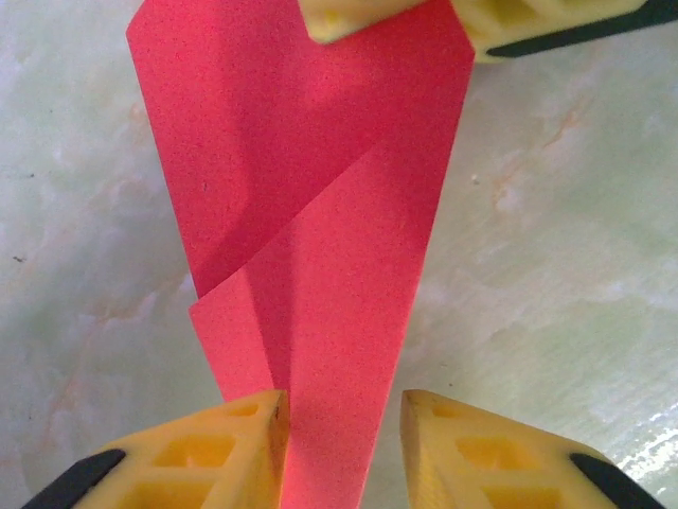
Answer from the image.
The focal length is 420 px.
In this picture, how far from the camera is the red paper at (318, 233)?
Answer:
Around 4.1 inches
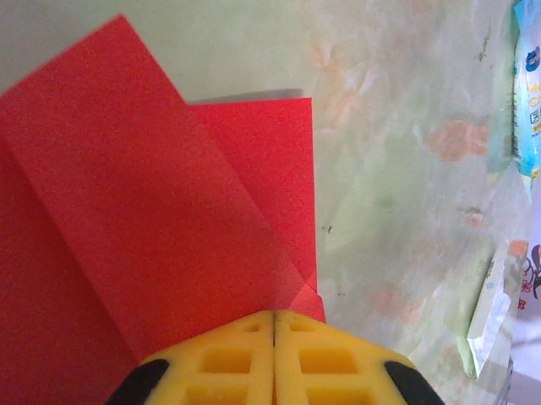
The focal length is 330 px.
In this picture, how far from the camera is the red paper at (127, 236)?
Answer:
Around 2.5 inches
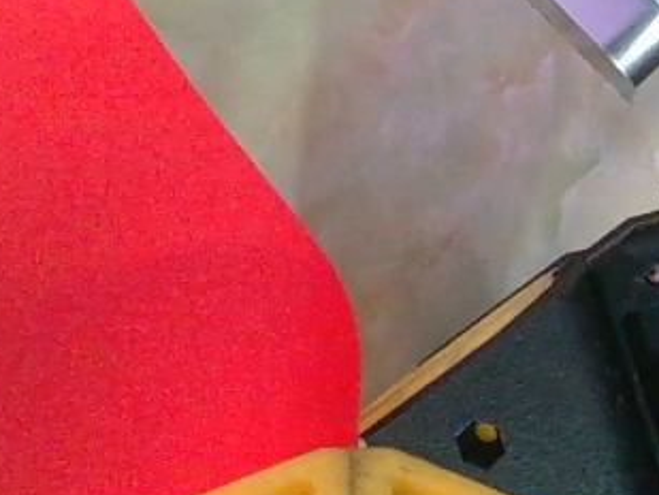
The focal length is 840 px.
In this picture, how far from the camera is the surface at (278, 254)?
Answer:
Around 6.0 inches
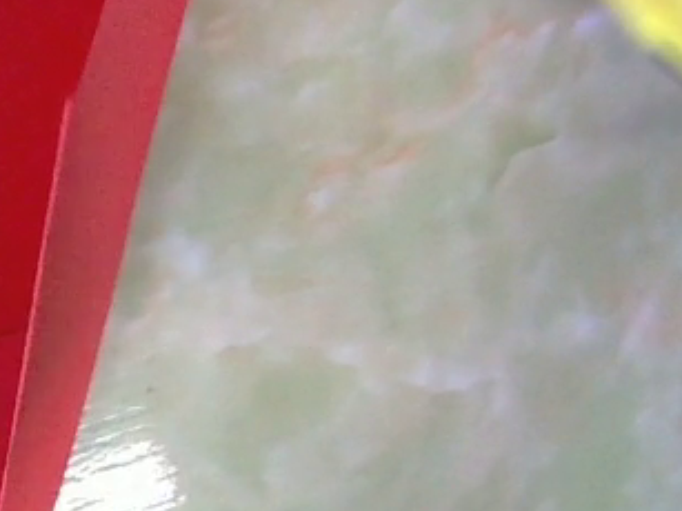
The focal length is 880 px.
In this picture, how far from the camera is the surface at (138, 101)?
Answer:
Around 5.6 inches
